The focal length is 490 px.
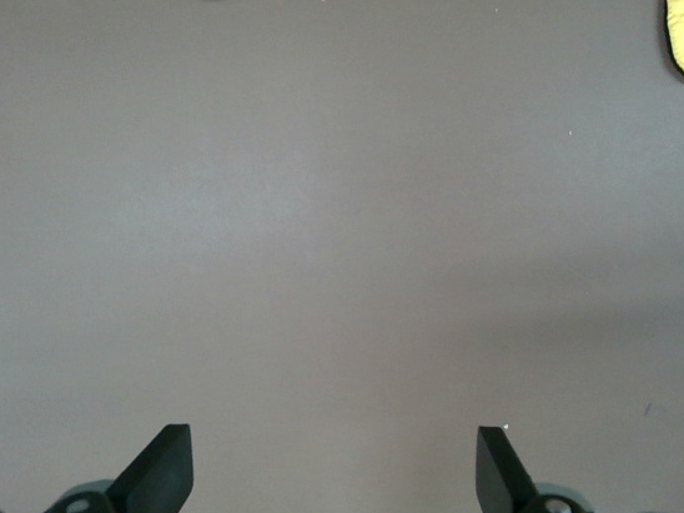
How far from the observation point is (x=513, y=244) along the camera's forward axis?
0.618m

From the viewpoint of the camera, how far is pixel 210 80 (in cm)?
64.2

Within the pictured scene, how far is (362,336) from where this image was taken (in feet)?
2.109

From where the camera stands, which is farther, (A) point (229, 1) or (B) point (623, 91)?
(A) point (229, 1)

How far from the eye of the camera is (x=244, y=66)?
0.637m

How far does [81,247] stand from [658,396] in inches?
31.53

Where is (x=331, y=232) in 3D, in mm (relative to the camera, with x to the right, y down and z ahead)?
(-13, -31, 638)

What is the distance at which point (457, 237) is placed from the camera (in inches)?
24.55

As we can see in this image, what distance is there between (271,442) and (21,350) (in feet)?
1.226

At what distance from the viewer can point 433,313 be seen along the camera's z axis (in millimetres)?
632

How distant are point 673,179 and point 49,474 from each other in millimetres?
943

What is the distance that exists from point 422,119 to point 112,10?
1.398 feet

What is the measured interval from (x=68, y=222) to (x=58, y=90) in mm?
175

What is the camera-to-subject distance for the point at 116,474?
68.9 centimetres

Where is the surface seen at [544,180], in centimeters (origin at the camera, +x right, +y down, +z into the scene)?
(26.0, -9.8, 61.0)

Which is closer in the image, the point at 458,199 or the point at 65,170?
the point at 458,199

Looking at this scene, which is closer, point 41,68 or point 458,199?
point 458,199

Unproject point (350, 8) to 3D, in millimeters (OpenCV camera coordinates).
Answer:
(11, -315, 620)

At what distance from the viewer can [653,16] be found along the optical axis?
586mm

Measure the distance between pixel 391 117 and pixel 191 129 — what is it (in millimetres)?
262

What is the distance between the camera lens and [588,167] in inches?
23.78
